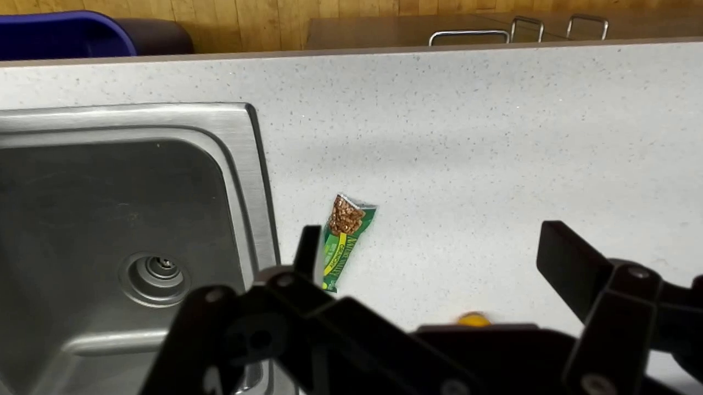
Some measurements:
By my estimate, the packet at <342, 247> is 48.2 cm from the camera.
The camera is separated from the spot at <623, 26> by 103.0 cm.
The camera is separated from the spot at <246, 21> by 116.7 cm.
